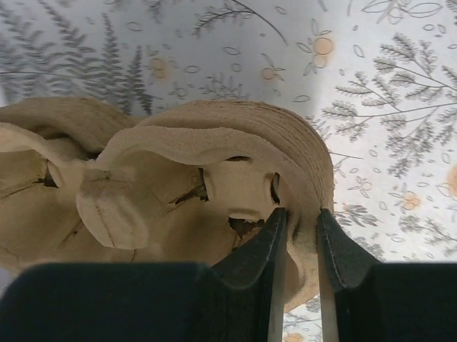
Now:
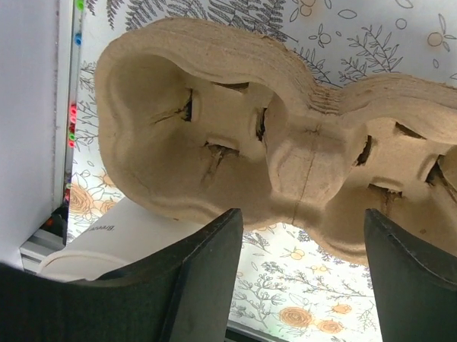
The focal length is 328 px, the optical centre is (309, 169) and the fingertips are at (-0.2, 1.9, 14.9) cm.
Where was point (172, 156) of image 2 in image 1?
[51, 221]
